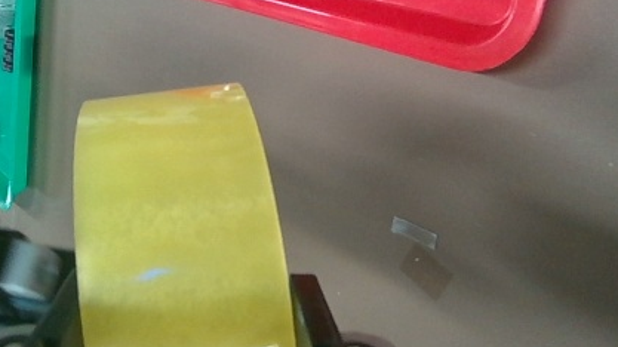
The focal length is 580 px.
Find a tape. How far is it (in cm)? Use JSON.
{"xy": [180, 246], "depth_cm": 13.6}
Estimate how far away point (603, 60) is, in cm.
28.2
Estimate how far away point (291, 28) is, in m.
0.425
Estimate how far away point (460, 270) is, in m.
0.345
